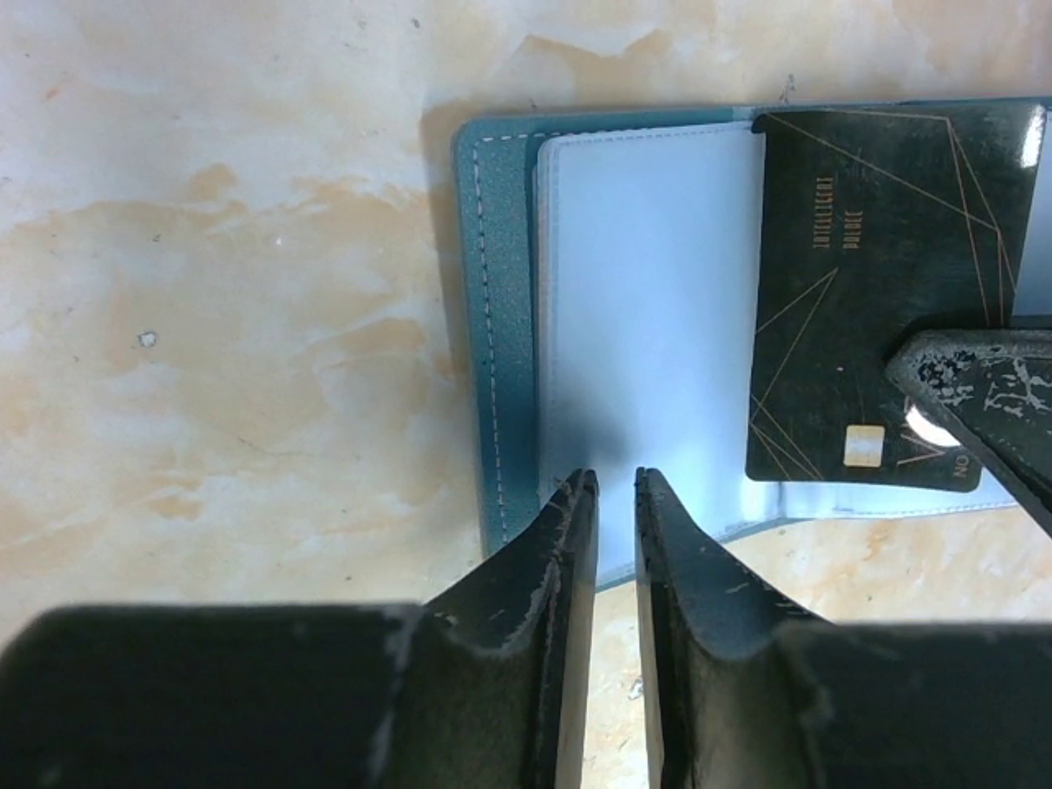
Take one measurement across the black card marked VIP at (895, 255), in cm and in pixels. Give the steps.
Actual size: about 8.4 cm
Endpoints: (891, 484), (899, 108)
Size in the image = sqrt((899 - 891)^2 + (484 - 108)^2) = 376 px
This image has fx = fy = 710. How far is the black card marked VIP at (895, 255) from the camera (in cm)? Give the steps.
Depth = focal length * actual size / size in the image = 710 * 8.4 / 376 = 15.9 cm
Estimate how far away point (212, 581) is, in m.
0.126
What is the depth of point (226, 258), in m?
0.111
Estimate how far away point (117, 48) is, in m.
0.097
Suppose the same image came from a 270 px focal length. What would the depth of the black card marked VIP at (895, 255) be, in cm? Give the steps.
Depth = focal length * actual size / size in the image = 270 * 8.4 / 376 = 6.0 cm
